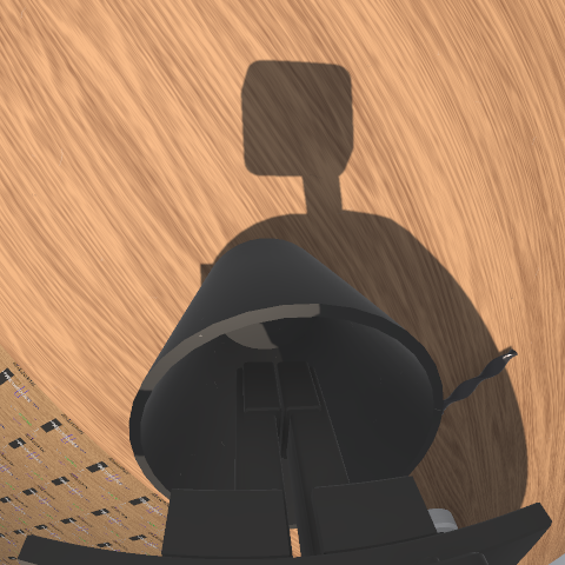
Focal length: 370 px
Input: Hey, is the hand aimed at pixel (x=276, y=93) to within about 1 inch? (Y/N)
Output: N.
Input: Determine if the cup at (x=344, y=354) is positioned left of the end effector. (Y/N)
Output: N.
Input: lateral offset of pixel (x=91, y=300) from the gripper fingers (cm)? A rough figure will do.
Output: 9 centimetres left.
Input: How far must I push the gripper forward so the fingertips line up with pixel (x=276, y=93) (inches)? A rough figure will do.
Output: 3 inches.
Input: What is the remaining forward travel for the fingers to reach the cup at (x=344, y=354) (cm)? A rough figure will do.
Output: 4 centimetres.
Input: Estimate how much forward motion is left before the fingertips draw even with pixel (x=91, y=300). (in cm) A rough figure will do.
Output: 8 centimetres.
